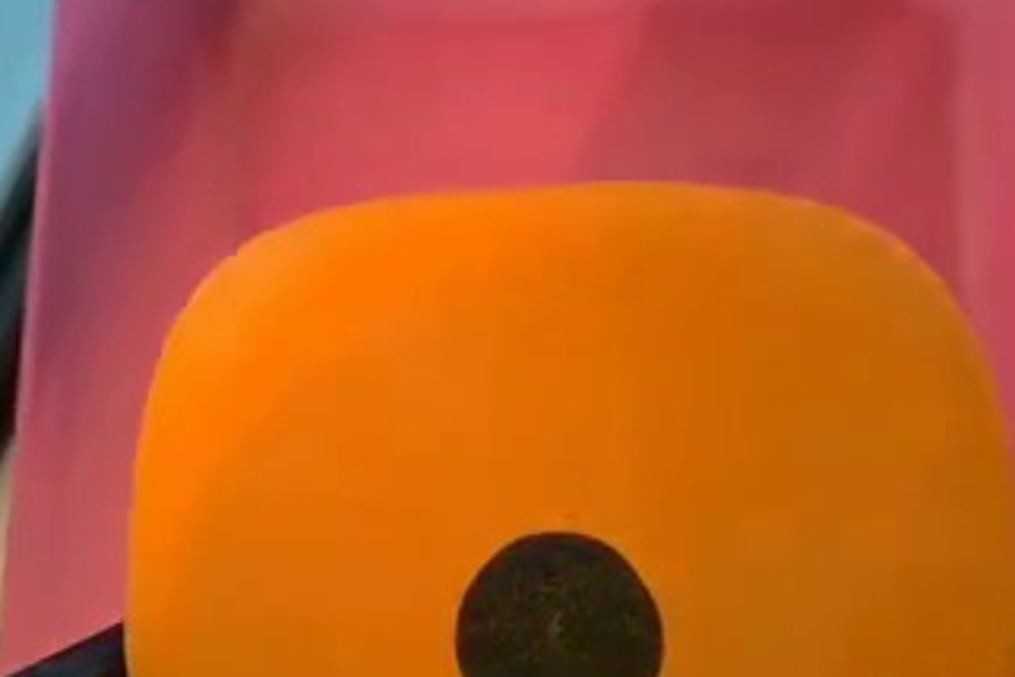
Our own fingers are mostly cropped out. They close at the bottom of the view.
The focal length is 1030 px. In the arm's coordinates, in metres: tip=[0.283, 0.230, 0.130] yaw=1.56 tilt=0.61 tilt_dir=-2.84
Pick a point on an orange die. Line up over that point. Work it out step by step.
Orange die: at (570, 599)
Spot straight below the gripper: (543, 660)
Error right in the image ≈ 0.006 m
Error up in the image ≈ 0.004 m
Image right, in the arm's axes = (cos(yaw), sin(yaw)) = (cos(1.56), sin(1.56)) = (0.011, 1.000)
Image up, in the arm's axes = (-sin(yaw), cos(yaw)) = (-1.000, 0.011)
Move = error right · image right + error up · image up = 0.006 · (0.011, 1.000) + 0.004 · (-1.000, 0.011) = (-0.004, 0.006) m
New position = tip + move = (0.283, 0.230) + (-0.004, 0.006) = (0.279, 0.236) m
Length of the move = √((-0.004)² + 0.006²) = 0.007 m
Lined up before moving (within 0.02 m)? 0.007 < 0.02, so yes
